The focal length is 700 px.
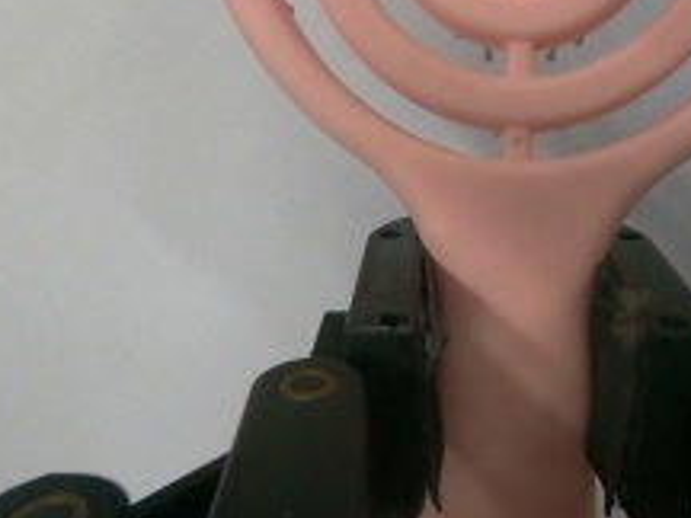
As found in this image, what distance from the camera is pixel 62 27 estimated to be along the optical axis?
7.47 inches

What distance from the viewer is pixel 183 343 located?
6.62 inches

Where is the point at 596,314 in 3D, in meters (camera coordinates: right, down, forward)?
(0.032, 0.007, 0.086)

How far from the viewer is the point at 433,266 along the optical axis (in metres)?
0.091

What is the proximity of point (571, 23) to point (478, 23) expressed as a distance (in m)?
0.011

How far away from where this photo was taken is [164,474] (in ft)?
0.538

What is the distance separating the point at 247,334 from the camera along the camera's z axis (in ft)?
0.542

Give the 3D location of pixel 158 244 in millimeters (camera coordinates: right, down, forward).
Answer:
(-44, -4, 174)

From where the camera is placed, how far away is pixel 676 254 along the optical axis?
147mm

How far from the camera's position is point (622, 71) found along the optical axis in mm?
76

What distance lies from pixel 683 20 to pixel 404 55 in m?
0.032

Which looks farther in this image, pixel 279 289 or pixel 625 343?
pixel 279 289

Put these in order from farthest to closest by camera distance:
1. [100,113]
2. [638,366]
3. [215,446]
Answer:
[100,113] > [215,446] > [638,366]

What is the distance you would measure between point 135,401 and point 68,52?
9.2cm

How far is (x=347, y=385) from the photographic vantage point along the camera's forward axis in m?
0.073

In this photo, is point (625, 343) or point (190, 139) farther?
point (190, 139)

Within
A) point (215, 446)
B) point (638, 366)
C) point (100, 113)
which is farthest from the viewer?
point (100, 113)

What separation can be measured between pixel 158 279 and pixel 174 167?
2.8 cm

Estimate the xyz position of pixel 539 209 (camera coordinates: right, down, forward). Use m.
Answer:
(0.024, -0.006, 0.084)

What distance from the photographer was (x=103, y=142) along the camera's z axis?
0.596ft

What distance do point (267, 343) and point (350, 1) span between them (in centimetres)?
9.7

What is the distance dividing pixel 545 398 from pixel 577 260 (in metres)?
0.018
